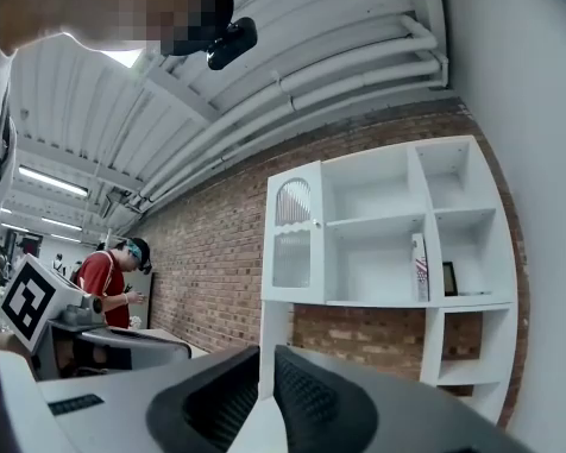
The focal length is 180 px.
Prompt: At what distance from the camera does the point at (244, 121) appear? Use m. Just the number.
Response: 1.46

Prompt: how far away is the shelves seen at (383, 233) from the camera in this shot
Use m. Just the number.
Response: 0.79

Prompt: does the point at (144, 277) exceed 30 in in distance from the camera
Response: Yes

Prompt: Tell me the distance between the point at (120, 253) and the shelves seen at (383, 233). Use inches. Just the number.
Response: 60

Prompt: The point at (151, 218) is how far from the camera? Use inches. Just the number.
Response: 108

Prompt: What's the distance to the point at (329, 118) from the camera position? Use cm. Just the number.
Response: 131

